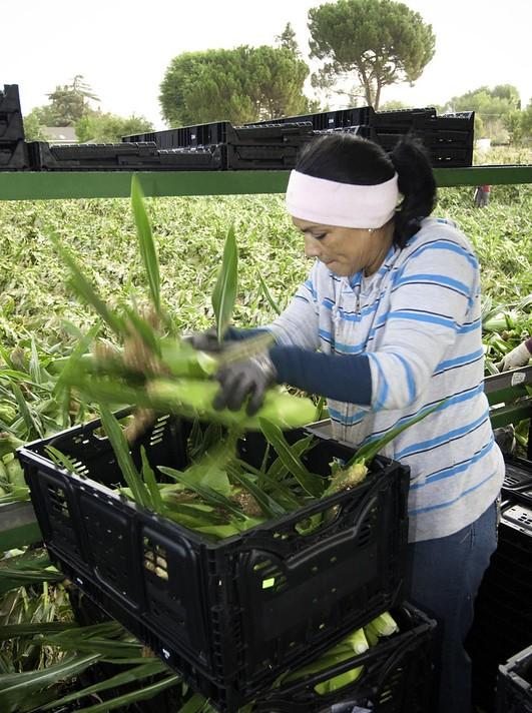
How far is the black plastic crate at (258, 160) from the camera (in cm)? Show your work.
Edges: (227, 158), (297, 158)
Physical span ≈ 18.0 cm
Span in pixels = 297 - 227 = 70 px
Focal length ≈ 650 px
Distance = focal length * physical span / span in pixels = 650 * 18.0 / 70 = 167.1 cm
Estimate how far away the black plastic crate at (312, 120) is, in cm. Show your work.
Edges: (245, 127), (374, 110)
Physical span ≈ 38.4 cm
Span in pixels = sqrt((374 - 245)^2 + (127 - 110)^2) = 130 px
Distance = focal length * physical span / span in pixels = 650 * 38.4 / 130 = 192.0 cm
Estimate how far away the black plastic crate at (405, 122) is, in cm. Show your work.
Edges: (373, 121), (436, 118)
Physical span ≈ 18.7 cm
Span in pixels = sqrt((436 - 373)^2 + (121 - 118)^2) = 63 px
Distance = focal length * physical span / span in pixels = 650 * 18.7 / 63 = 192.9 cm
